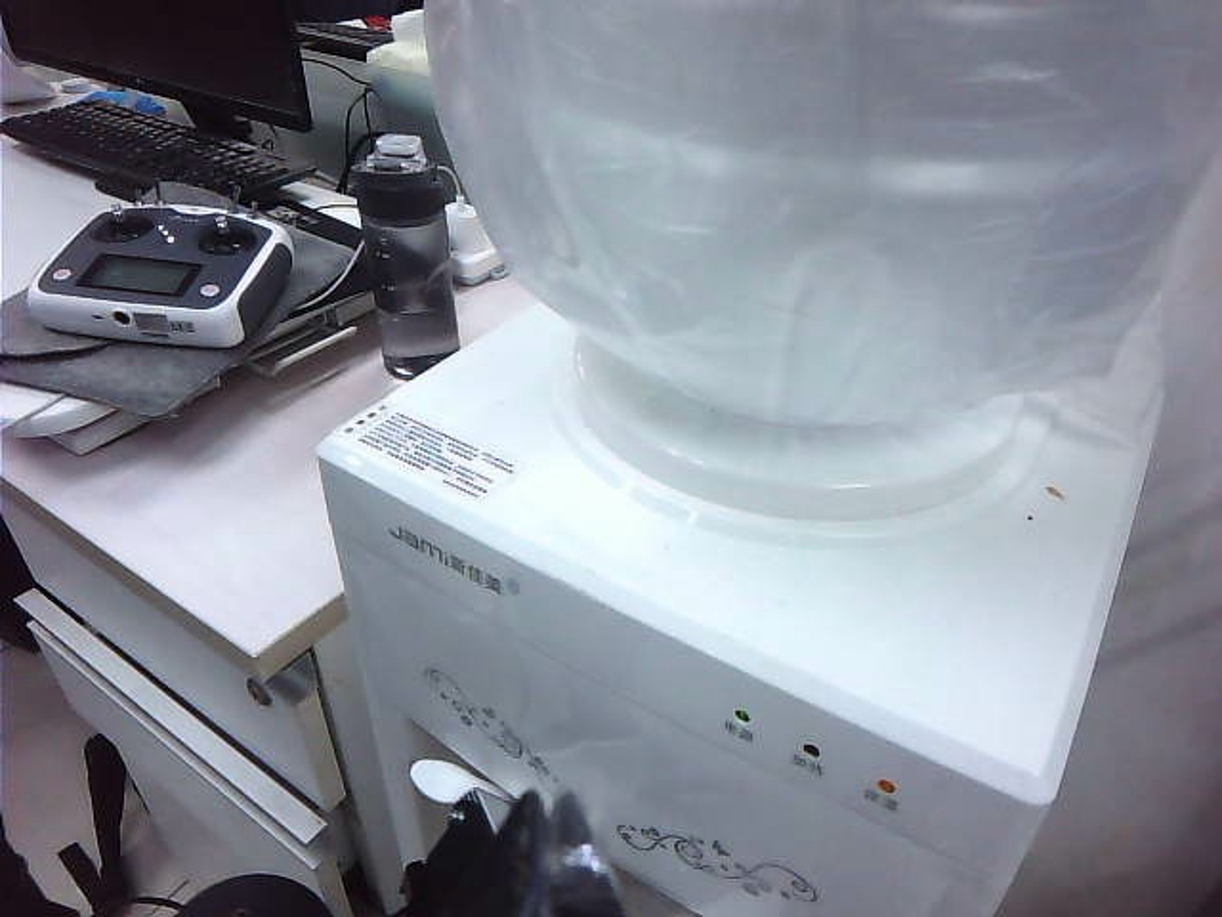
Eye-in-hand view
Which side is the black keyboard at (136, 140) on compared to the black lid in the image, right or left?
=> left
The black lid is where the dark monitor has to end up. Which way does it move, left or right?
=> right
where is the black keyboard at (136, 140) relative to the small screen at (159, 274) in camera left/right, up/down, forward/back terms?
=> left by 21.1 cm, up by 23.2 cm and forward by 34.5 cm
